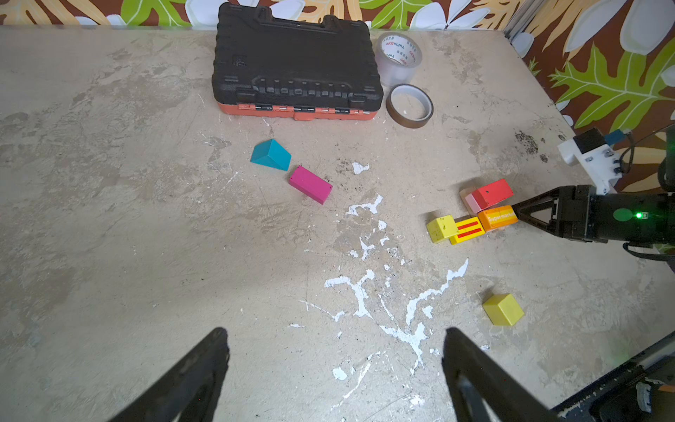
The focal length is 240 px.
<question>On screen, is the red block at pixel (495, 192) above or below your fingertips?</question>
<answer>Above</answer>
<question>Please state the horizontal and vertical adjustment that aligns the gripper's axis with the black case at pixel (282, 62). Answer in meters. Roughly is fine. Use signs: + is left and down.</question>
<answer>(+0.08, -0.11)</answer>
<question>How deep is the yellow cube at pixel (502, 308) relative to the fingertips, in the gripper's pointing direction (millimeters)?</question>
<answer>169</answer>
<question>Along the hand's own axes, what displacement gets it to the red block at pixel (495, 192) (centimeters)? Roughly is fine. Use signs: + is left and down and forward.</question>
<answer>(-26, +6, +28)</answer>
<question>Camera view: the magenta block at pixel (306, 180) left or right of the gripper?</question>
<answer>left</answer>
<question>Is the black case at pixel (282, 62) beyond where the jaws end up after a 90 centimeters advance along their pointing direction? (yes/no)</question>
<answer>No</answer>
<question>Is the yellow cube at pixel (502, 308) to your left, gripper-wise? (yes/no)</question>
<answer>No</answer>
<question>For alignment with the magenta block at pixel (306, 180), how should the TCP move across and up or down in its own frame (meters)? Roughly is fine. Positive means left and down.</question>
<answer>(+0.04, +0.04)</answer>
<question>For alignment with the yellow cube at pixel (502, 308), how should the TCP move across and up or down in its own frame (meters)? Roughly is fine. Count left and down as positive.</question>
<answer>(-0.23, +0.17)</answer>
